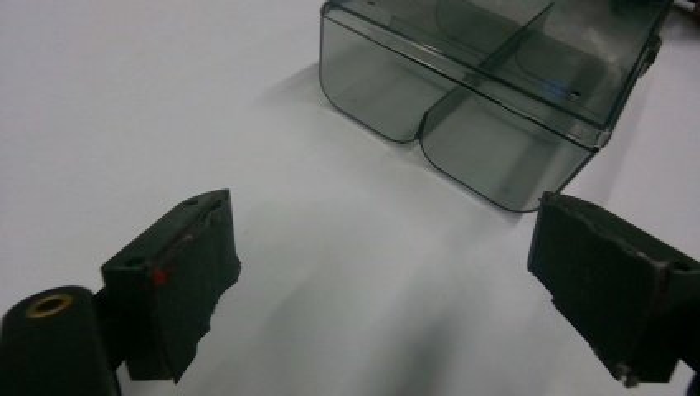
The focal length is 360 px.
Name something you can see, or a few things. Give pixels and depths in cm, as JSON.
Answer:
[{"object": "box", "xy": [487, 91], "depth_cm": 13.1}]

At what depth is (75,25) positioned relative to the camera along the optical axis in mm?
207

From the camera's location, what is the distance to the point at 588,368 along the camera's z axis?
116 millimetres

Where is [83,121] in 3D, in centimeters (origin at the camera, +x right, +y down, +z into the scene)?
(-12.0, -3.4, 16.0)

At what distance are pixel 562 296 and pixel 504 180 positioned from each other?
72 millimetres

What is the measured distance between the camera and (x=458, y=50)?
23.5cm

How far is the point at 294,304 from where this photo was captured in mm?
120

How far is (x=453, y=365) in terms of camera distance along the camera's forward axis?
0.372 ft

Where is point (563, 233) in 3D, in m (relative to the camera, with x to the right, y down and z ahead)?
(0.050, 0.008, 0.083)

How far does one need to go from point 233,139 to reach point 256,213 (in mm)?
44

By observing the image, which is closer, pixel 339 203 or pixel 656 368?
pixel 656 368

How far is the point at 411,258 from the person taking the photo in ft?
0.446

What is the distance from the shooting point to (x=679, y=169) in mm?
187

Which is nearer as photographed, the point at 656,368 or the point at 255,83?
the point at 656,368

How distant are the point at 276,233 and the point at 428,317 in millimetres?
63

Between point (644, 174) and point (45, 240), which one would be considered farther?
point (644, 174)

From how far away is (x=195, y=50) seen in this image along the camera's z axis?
8.09 inches

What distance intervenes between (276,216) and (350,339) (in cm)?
5.4
